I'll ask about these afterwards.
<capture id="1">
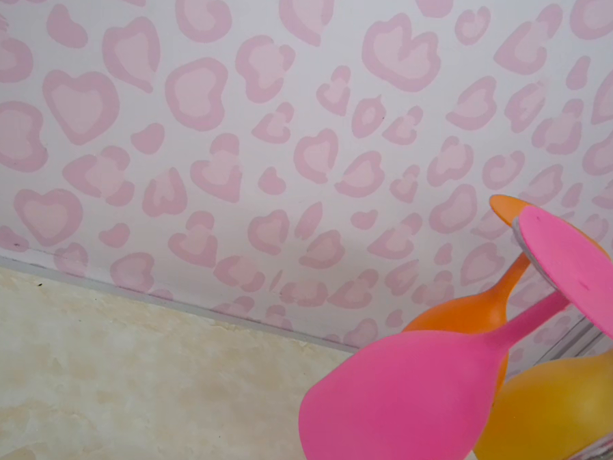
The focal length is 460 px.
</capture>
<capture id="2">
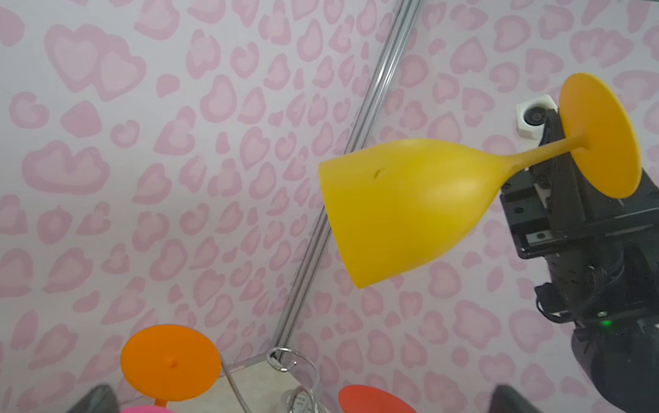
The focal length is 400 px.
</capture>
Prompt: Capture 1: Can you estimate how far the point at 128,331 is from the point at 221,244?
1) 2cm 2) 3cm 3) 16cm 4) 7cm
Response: 3)

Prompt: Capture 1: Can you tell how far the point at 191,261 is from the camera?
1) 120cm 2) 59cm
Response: 2)

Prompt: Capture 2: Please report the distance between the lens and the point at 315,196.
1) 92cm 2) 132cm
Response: 1)

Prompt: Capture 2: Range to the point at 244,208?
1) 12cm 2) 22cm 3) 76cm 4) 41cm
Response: 3)

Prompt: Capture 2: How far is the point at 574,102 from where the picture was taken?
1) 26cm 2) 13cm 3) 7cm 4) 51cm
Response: 1)

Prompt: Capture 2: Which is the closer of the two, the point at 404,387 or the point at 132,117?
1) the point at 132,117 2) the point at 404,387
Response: 1)

